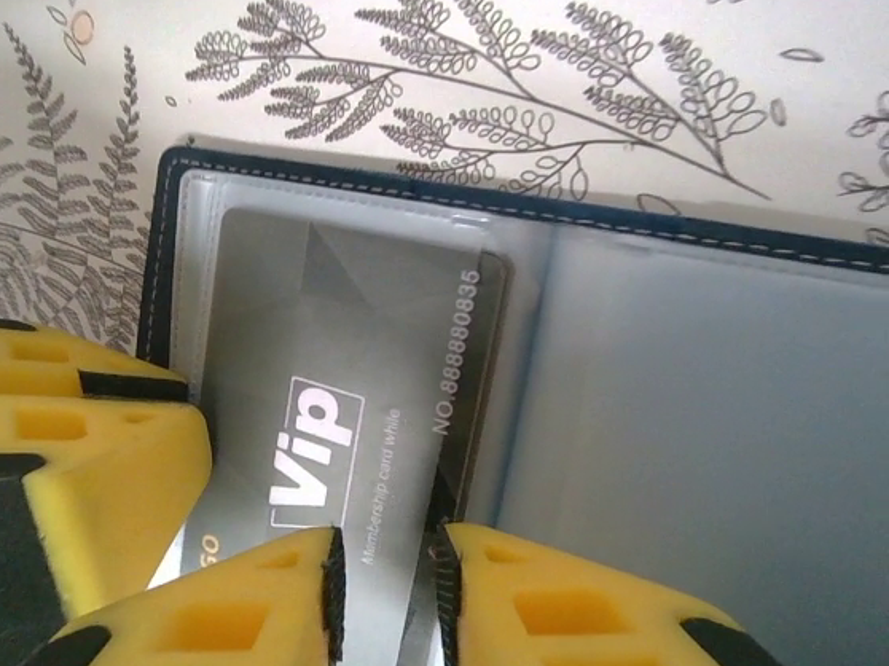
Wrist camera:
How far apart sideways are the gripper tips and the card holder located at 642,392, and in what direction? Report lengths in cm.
right 3.7 centimetres

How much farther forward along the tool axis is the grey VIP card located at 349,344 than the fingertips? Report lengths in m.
0.024 metres

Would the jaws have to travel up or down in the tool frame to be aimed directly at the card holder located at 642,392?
up

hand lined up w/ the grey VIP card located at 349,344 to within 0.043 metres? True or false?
true

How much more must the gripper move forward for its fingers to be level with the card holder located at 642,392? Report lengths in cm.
0.7 centimetres

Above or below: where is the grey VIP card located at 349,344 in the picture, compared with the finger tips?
above

